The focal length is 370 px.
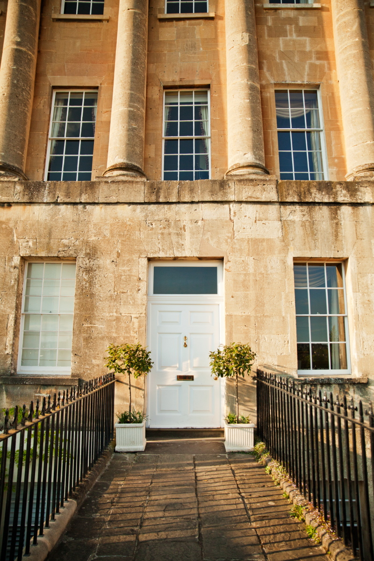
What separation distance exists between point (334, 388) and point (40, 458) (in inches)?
209

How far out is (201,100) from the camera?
882cm

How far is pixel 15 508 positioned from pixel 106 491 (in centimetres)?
187

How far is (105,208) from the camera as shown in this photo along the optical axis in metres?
7.28

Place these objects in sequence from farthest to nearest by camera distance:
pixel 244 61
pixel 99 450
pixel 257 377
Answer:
pixel 244 61 > pixel 257 377 > pixel 99 450

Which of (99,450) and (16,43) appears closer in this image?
(99,450)

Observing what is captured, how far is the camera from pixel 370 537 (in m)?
2.65

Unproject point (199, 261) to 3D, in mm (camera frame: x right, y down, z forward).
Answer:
(245, -374, 7273)

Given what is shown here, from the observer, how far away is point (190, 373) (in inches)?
271

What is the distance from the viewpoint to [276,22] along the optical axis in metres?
9.05

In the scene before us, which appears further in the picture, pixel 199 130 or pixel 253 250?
pixel 199 130

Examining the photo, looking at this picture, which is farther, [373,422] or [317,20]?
[317,20]

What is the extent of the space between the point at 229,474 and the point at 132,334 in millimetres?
2970

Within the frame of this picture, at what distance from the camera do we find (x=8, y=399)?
22.1 feet

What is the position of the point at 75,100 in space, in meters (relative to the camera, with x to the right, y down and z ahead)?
(-2.69, -4.36, 8.92)

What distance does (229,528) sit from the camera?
139 inches

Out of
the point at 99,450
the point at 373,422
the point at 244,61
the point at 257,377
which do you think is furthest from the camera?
the point at 244,61

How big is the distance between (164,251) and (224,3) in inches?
270

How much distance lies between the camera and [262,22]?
9039 mm

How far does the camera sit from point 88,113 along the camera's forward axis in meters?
8.83

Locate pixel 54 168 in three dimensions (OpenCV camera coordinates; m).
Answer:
(-3.06, -2.60, 8.53)

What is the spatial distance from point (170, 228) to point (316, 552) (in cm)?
541

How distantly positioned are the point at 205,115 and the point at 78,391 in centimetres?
697
